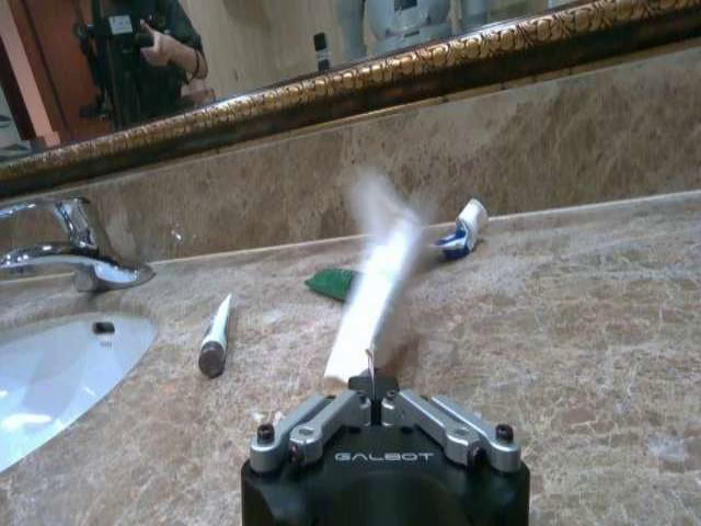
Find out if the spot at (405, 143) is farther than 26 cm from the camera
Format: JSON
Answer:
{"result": true}
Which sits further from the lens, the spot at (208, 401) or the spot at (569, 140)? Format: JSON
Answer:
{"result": "spot at (569, 140)"}
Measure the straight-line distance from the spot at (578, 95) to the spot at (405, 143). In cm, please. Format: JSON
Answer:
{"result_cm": 20.9}
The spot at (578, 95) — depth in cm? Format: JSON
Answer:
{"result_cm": 41.9}
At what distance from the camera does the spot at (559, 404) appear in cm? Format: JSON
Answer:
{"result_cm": 21.3}
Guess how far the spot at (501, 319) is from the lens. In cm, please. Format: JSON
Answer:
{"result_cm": 30.0}
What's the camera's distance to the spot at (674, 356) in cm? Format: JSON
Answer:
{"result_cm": 22.5}
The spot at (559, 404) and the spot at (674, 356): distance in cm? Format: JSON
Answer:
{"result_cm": 8.5}
